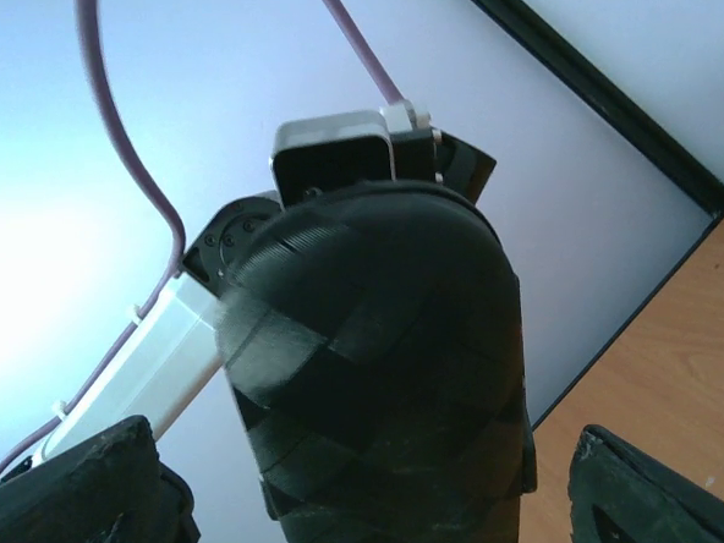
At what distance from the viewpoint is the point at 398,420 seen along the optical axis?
9.4 cm

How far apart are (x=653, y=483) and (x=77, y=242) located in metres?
0.645

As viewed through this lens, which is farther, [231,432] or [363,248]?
[231,432]

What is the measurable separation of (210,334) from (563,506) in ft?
1.365

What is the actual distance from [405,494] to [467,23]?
635mm

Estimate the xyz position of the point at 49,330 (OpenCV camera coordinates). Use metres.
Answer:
(-0.392, 0.074, 0.591)

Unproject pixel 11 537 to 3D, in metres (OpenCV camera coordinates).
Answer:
(-0.043, 0.033, 0.057)

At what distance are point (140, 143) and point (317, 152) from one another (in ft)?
1.675

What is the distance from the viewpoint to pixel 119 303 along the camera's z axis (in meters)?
0.592

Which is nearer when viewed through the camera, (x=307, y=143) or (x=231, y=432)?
(x=307, y=143)

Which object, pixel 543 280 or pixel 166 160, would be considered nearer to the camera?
pixel 166 160

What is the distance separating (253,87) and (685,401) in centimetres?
58.3

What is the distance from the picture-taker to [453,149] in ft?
0.805

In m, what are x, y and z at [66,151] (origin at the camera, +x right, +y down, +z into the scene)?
(-0.352, -0.144, 0.563)

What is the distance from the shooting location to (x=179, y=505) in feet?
1.192

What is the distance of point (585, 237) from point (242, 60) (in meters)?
0.505

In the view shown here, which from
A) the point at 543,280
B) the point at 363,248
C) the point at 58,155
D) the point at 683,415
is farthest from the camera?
the point at 543,280

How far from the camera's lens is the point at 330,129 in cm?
16.7

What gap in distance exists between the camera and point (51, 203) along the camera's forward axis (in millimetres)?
570

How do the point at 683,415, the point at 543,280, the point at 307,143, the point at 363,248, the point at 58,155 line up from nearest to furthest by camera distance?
the point at 363,248, the point at 307,143, the point at 683,415, the point at 58,155, the point at 543,280

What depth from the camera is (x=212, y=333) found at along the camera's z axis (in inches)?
10.81

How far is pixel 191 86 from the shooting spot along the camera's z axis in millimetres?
584

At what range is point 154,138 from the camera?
58.6 centimetres
